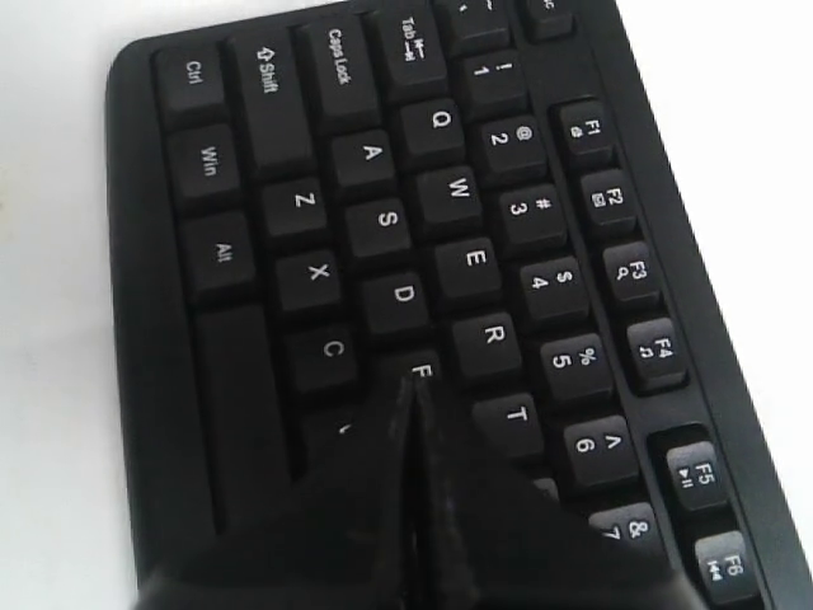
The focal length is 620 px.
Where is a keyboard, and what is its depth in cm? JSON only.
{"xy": [365, 191], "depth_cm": 15.4}
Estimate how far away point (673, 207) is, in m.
0.155
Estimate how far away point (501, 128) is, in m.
0.156
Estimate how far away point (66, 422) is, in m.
0.157
